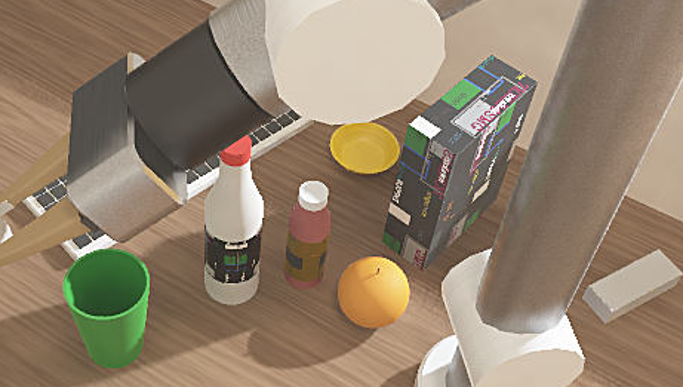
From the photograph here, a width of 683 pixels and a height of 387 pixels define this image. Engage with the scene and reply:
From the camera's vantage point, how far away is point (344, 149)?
3.979 ft

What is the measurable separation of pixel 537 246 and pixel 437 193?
0.273 meters

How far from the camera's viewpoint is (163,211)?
576 millimetres

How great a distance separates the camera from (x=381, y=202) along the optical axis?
46.07 inches

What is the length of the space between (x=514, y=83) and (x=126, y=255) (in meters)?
0.446

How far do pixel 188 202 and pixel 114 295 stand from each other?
0.603ft

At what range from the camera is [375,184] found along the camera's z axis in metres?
1.187

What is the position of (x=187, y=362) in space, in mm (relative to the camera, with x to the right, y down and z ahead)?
(-162, 177, 1003)

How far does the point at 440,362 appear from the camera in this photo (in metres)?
0.996

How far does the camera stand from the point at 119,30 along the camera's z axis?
1.319 meters

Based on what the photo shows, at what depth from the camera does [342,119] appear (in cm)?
57.7

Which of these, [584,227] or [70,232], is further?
[584,227]

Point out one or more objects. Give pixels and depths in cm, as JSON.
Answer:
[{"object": "block", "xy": [631, 285], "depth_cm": 109.5}, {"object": "box", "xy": [457, 160], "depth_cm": 96.7}, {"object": "cup", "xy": [105, 295], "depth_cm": 98.9}]

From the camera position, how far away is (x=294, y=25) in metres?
0.514

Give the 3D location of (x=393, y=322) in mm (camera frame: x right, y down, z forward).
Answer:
(55, 138, 1035)

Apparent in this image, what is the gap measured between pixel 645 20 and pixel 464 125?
1.381 ft
